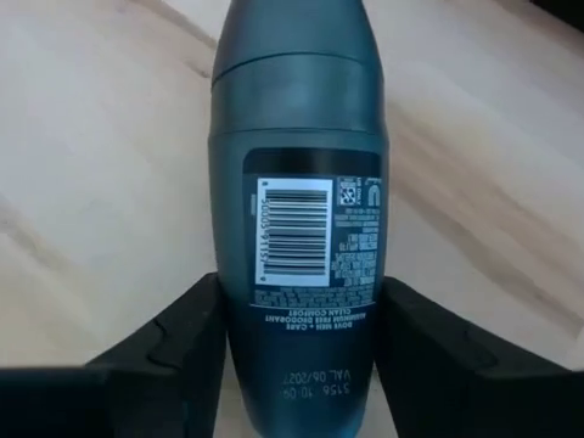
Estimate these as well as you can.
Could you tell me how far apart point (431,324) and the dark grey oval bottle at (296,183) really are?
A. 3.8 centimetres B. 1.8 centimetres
A
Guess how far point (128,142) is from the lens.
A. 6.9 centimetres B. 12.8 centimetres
B
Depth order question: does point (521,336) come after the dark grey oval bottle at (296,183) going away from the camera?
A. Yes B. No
A
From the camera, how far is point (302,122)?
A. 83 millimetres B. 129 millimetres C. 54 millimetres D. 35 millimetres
A
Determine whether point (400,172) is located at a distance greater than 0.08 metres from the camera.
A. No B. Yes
B
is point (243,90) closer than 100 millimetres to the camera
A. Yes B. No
A
